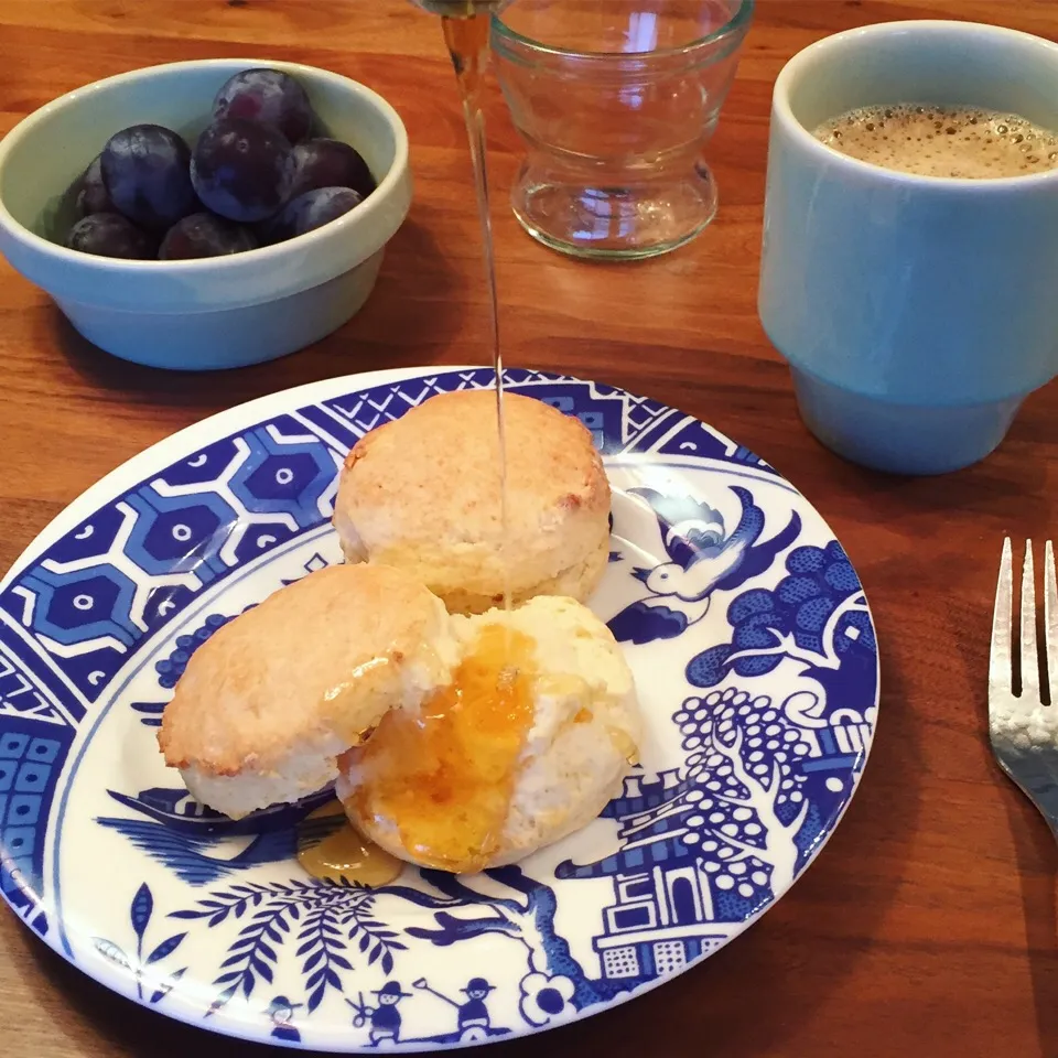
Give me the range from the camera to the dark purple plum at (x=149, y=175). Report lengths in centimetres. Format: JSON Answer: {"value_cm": 48.2}
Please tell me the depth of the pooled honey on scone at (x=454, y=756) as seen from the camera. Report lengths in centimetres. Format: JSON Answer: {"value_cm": 35.6}
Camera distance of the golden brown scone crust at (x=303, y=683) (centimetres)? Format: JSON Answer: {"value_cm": 34.9}
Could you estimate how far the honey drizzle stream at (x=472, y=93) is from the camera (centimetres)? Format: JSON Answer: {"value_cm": 37.1}
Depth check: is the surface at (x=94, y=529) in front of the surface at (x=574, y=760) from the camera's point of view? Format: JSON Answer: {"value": false}
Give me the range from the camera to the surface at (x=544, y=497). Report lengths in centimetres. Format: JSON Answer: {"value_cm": 39.4}
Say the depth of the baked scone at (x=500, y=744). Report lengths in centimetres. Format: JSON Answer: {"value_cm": 35.4}
